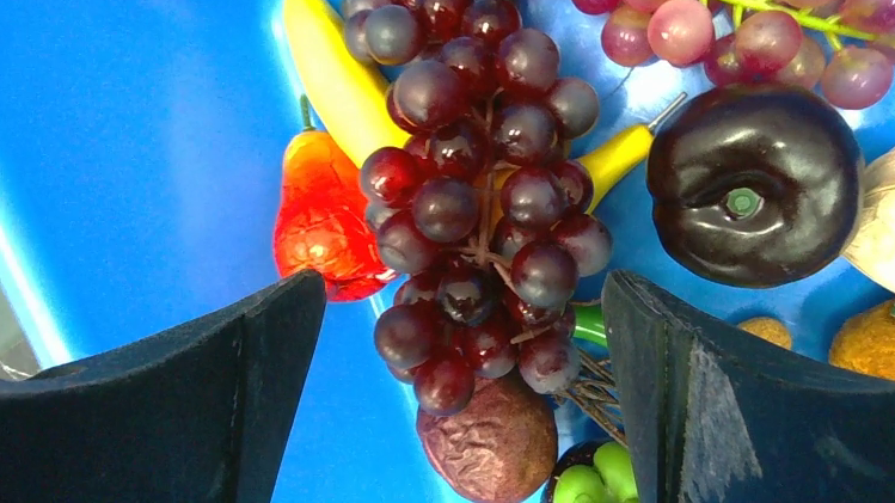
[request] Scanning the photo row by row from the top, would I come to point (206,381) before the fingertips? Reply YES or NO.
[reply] NO
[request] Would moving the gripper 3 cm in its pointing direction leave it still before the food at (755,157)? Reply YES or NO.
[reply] NO
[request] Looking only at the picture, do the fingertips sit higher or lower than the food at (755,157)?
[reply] lower
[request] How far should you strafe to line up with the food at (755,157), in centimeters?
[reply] right: 7.9 cm
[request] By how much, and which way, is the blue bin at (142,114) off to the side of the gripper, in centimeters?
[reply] left: 11.8 cm
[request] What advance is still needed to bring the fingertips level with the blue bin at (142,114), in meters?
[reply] 0.071 m
